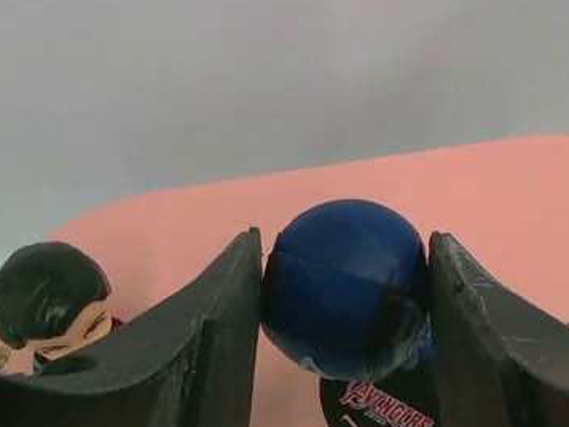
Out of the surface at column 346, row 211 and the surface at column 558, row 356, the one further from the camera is the surface at column 346, row 211.
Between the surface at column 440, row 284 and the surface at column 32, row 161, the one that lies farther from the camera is the surface at column 32, row 161.
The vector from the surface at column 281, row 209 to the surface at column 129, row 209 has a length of 9 cm.
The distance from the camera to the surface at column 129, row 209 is 36 cm.
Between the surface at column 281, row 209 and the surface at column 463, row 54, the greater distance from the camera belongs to the surface at column 463, row 54.
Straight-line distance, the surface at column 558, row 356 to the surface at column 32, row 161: 70 cm.
